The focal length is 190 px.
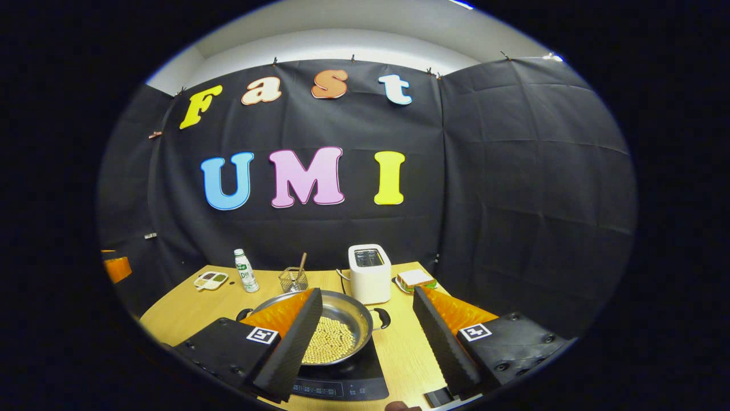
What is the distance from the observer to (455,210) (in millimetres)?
1011

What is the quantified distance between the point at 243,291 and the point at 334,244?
0.55 metres

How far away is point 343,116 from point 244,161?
0.61 m

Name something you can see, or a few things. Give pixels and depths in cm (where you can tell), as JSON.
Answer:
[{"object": "small bottle", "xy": [246, 271], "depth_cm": 54.8}, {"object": "plate", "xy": [401, 286], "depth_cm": 61.3}, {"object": "black induction cooktop", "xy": [342, 379]}, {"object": "steel pot", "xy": [333, 331], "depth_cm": 34.5}, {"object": "white toaster", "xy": [369, 273], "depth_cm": 50.8}, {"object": "divided dish", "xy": [210, 280]}]

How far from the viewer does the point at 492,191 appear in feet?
2.55

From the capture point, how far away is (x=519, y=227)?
0.63 metres

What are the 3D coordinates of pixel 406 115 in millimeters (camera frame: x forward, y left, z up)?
(992, -260, 684)

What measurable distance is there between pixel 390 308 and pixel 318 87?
4.321ft

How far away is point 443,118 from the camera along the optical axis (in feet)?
3.36

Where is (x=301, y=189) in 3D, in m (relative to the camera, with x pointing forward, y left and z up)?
(0.878, 0.324, 0.116)

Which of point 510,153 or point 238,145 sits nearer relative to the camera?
point 510,153

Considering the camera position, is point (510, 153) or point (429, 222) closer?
point (510, 153)

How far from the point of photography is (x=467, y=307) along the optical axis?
0.09 metres

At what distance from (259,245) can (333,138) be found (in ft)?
2.53

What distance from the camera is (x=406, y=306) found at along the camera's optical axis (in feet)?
1.66

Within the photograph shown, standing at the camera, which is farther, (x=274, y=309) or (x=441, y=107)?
(x=441, y=107)

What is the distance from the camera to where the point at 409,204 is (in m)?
1.04

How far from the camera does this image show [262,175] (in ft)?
2.67
